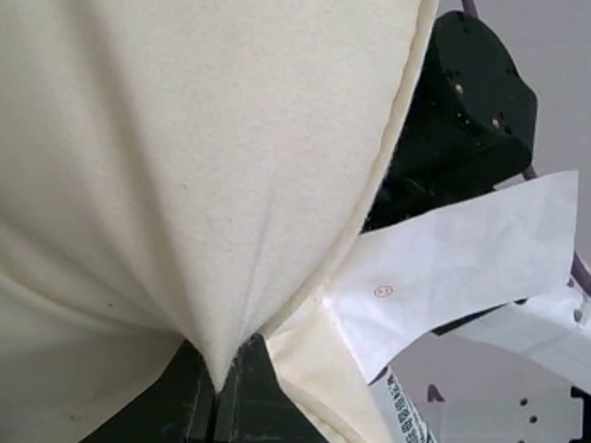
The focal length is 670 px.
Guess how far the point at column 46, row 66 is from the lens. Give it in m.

Maybe 0.164 meters.

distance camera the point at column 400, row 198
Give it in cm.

Around 30.5 centimeters.

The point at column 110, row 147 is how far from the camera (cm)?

I'd say 15.6 centimeters.

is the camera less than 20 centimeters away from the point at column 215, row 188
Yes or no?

yes

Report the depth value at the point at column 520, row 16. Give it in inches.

It's roughly 27.2 inches from the lens.

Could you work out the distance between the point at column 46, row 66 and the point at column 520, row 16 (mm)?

Just about 623 millimeters.

